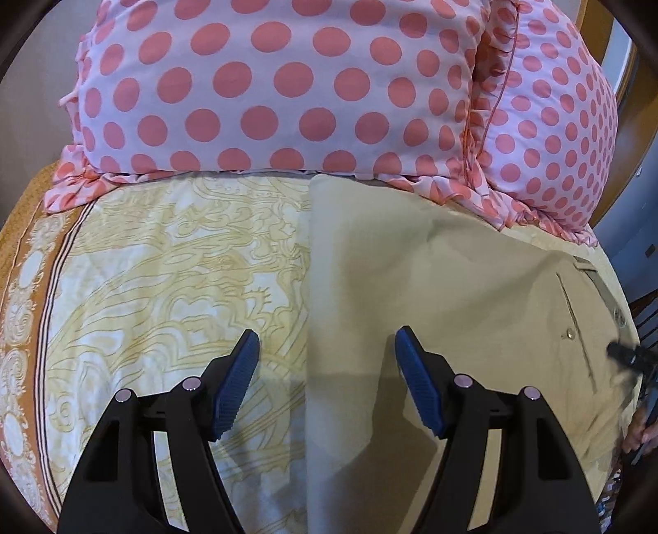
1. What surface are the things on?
A bed with a patterned cover
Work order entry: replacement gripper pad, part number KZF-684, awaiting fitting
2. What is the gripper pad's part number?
The part number is KZF-684.
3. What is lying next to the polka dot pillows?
A folded pair of khaki pants is lying next to the pillows.
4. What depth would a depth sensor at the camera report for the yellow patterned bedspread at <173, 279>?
Around 13.4 centimeters
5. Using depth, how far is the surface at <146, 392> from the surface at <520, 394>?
Around 16.5 centimeters
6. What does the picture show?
A gripper's black jaws with blue pads reach over a bed that holds folded khaki pants and polka dot pillows.
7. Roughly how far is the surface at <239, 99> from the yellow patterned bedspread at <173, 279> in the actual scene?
Around 13.5 centimeters
